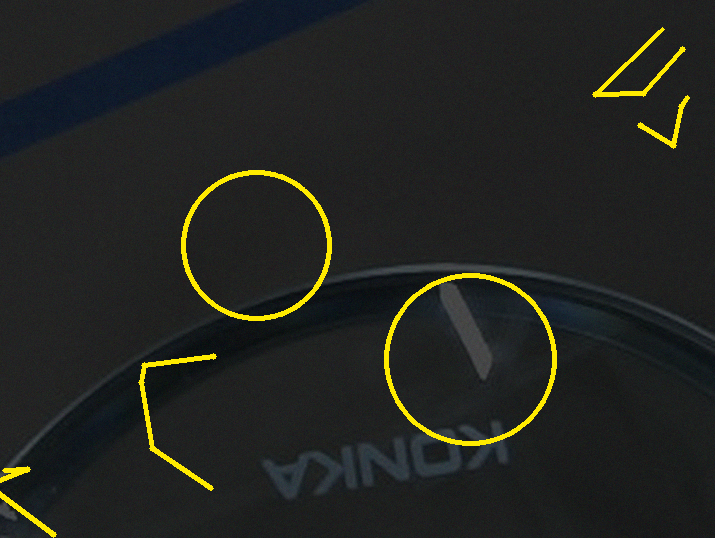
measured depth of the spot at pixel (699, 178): 8.6 inches
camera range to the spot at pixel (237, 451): 8.3 inches
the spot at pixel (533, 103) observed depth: 8.7 inches
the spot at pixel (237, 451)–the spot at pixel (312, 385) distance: 0.7 inches
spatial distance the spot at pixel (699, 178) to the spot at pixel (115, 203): 4.5 inches
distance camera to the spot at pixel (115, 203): 8.8 inches
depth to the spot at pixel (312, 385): 8.3 inches
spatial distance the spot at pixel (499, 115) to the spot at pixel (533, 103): 0.3 inches
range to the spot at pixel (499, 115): 8.7 inches
